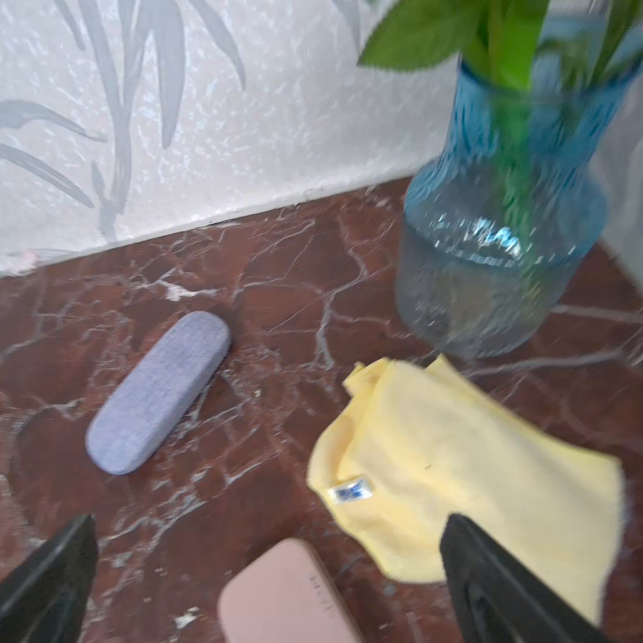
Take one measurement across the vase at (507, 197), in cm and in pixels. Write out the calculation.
Actual size ≈ 20.1 cm
Opposite edges: (471, 357), (539, 58)
Size in the image = √((539 - 471)² + (357 - 58)²) = 307 px
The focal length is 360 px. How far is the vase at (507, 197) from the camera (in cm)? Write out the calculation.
Distance = focal length · actual size / size in the image = 360 · 20.1 / 307 = 23.6 cm
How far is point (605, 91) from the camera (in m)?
0.17
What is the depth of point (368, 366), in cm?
32.4
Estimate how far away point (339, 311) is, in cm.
36.6
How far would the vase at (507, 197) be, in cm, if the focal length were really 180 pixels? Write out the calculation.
Distance = focal length · actual size / size in the image = 180 · 20.1 / 307 = 11.8 cm
